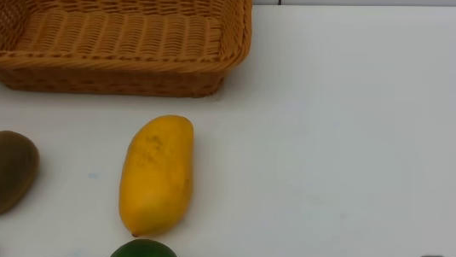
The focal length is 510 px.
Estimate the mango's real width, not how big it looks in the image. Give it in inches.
Something like 2.3 inches.
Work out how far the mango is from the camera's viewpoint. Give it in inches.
Maybe 16.0 inches.
